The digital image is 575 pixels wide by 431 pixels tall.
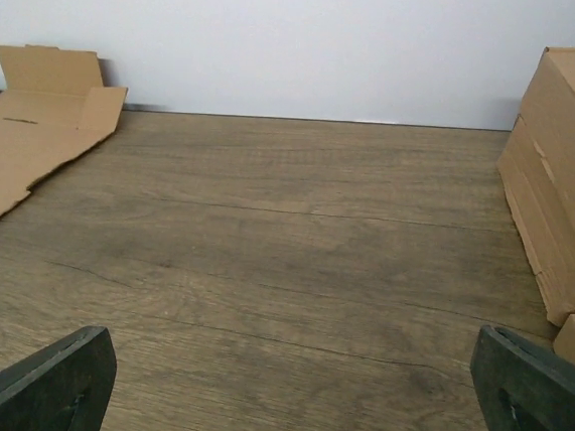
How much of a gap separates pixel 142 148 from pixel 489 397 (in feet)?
1.36

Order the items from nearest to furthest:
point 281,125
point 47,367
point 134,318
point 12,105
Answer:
1. point 47,367
2. point 134,318
3. point 281,125
4. point 12,105

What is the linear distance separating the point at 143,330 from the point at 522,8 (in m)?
0.44

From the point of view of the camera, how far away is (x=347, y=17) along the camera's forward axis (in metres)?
0.41

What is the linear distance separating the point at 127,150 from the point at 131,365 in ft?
0.87

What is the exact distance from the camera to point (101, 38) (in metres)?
0.49

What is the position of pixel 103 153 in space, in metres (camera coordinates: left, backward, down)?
(0.200, -0.423, -0.067)

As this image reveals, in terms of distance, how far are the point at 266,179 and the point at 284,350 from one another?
0.18 meters

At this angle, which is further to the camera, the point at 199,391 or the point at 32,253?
the point at 32,253

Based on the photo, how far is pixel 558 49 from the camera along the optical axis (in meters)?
0.30

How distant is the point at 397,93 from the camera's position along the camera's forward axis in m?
0.46

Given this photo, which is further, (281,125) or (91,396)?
(281,125)

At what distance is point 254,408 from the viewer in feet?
0.68

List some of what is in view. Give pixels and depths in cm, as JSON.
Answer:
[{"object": "cartons", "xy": [571, 169], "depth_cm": 23.9}, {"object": "paper box", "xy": [15, 140], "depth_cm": 44.9}]

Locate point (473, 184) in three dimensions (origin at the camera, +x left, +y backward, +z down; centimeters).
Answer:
(-16.6, -34.9, -2.8)

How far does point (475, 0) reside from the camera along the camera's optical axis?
15.02 inches

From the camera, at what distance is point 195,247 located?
0.998 feet

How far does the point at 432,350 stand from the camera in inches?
8.99
